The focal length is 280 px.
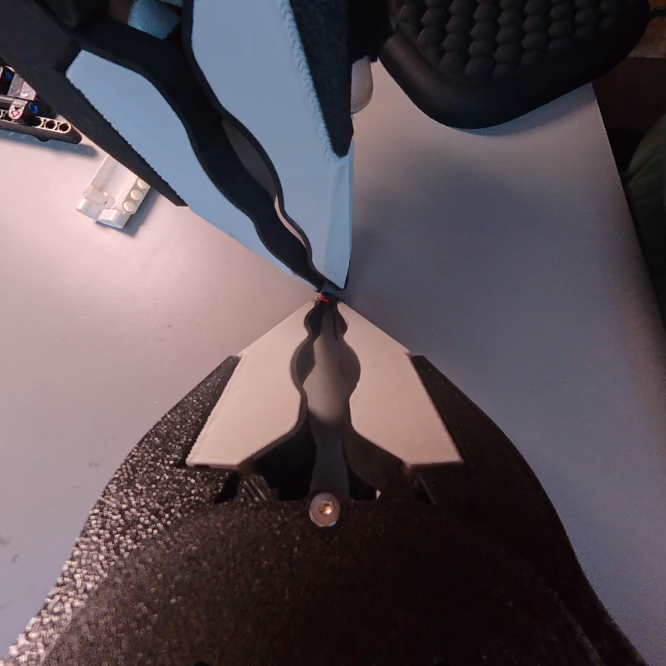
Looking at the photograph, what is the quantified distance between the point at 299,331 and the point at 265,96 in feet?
0.231

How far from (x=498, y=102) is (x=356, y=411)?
0.213 metres

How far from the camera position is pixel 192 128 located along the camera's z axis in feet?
0.256

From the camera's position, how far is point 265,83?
0.211 ft

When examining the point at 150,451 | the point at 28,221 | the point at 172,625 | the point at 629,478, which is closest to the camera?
the point at 172,625

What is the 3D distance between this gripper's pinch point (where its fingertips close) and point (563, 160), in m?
0.180

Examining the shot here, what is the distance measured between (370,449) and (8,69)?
300 millimetres

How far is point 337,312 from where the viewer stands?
127 millimetres

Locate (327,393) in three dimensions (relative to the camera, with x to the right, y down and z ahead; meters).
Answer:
(-0.003, 0.031, 0.144)

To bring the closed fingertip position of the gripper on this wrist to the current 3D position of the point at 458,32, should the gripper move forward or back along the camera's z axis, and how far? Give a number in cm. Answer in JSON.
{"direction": "forward", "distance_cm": 2.2}

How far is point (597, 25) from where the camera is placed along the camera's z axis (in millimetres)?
179

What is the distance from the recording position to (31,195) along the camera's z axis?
163 millimetres

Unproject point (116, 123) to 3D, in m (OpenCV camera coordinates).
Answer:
(-0.062, -0.060, 0.080)

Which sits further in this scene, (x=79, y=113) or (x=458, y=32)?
(x=458, y=32)

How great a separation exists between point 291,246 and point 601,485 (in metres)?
0.189

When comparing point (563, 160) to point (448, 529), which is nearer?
point (448, 529)

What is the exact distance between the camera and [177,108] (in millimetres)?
73

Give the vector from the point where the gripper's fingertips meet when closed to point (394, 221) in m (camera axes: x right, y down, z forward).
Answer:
(0.037, -0.052, 0.015)

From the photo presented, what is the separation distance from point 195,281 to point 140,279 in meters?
0.030

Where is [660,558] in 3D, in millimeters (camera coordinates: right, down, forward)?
(154, 106, 131)

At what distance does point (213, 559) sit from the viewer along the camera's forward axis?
46 mm

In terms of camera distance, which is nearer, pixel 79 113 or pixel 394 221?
pixel 79 113

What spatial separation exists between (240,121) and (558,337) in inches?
7.05

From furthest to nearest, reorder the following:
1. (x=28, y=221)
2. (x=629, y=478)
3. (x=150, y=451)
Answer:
(x=28, y=221) > (x=629, y=478) > (x=150, y=451)

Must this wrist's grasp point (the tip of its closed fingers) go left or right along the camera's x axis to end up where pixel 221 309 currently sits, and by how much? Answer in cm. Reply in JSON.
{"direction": "left", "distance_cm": 6.1}

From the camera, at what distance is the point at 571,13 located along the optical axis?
0.589 ft

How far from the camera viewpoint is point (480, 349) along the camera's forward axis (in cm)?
15.2
